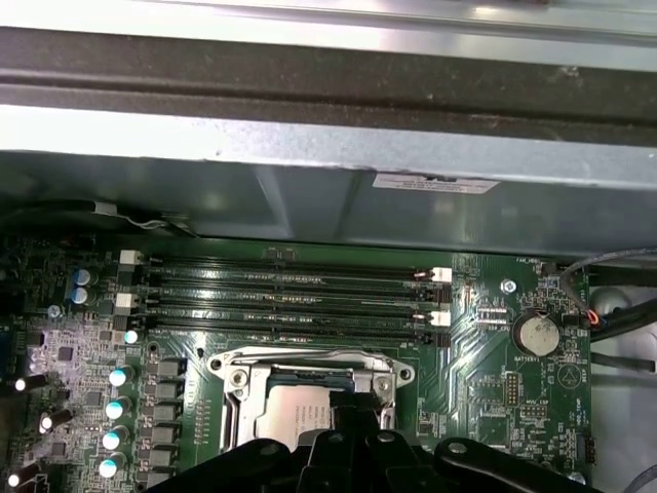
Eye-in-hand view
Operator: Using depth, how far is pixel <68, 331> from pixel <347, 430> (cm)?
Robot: ~15.7 cm
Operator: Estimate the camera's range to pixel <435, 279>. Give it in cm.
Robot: ~19.3 cm
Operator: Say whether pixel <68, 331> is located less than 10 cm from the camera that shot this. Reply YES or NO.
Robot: NO
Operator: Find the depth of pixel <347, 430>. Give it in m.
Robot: ~0.122 m
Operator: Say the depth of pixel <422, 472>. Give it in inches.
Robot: ~3.6 in
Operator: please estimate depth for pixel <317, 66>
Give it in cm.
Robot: ~6.0 cm
